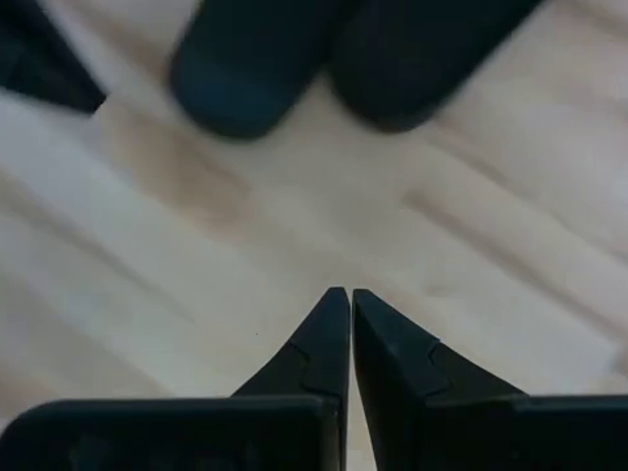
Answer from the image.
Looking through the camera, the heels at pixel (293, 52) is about 10 inches away.
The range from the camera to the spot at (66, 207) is 11 inches.
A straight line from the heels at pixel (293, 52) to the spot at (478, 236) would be 6 inches long.
